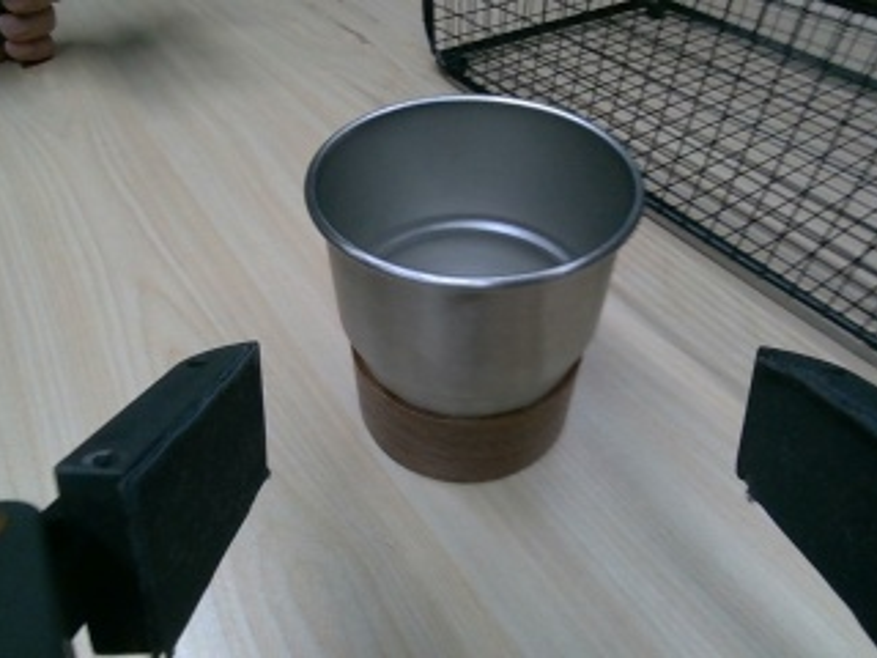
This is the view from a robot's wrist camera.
<question>Relative to the basket at (818,119), is the camera's pointing error a rightward one?</question>
<answer>no</answer>
<question>Compared with the spot now at the image centre, does the basket at (818,119) slip out of the picture earlier or later when the camera turns right?</question>
<answer>later</answer>
